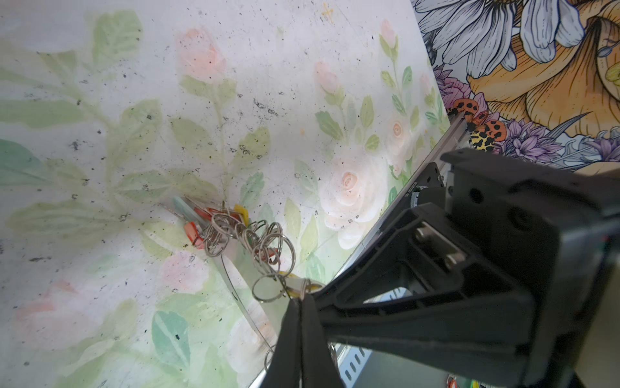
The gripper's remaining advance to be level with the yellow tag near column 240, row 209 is 13 centimeters.
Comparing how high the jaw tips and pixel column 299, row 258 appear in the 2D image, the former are lower.
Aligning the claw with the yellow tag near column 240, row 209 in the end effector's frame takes 6 centimeters left and 3 centimeters down.
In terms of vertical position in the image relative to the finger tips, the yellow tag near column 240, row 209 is further up.
